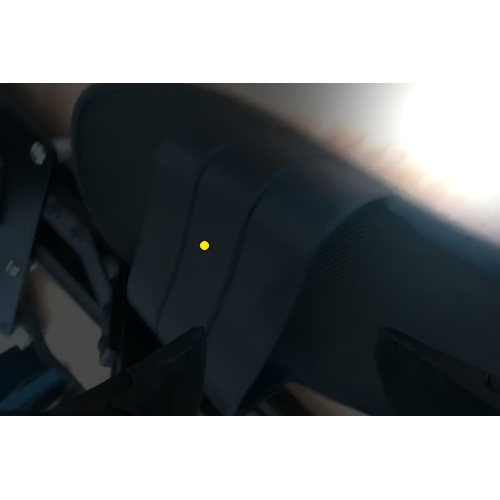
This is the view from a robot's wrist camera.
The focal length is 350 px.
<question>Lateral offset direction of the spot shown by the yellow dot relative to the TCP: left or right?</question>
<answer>left</answer>
